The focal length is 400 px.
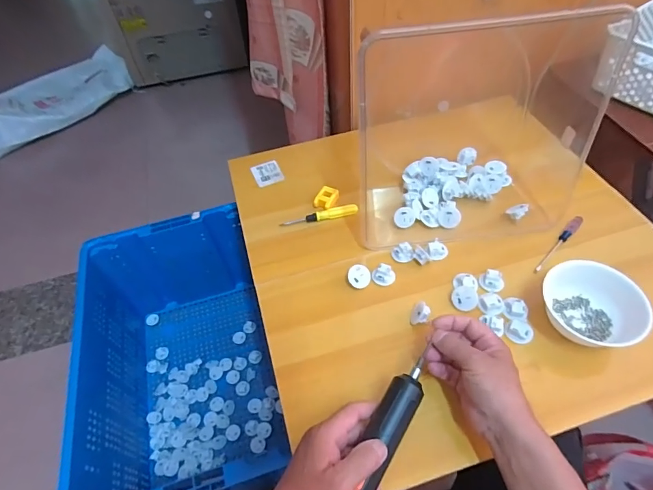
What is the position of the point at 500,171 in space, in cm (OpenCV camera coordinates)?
(28.5, -12.0, 65.5)

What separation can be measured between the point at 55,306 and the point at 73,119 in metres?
0.967

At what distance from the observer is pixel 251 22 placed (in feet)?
2.837

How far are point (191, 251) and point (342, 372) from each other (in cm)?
64.6

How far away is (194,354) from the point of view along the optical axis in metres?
1.046

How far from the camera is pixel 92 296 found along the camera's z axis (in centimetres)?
85.2

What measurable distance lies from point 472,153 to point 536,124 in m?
0.126

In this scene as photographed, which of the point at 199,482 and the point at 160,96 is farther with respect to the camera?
the point at 160,96

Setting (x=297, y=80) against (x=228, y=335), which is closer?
(x=297, y=80)

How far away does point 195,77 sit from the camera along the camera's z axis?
1.902 m

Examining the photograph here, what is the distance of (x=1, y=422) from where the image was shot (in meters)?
0.941

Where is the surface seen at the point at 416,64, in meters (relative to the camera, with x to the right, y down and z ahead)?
(0.128, -0.256, 0.569)

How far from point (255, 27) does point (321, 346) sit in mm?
710

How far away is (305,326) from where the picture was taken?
1.747 ft

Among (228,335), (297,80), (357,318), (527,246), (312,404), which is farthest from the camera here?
(228,335)

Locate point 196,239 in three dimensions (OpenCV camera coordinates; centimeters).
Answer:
(-31.7, -1.2, 97.8)

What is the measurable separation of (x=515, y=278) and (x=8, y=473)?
1.075 metres

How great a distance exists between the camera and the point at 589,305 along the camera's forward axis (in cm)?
52.5

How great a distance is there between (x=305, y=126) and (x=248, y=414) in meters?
0.682

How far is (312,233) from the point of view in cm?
63.8

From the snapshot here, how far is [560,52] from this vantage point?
0.777 m

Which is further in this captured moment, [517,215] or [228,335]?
[228,335]

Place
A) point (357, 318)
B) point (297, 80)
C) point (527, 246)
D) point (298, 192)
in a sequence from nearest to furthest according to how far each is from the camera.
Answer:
point (357, 318)
point (527, 246)
point (298, 192)
point (297, 80)
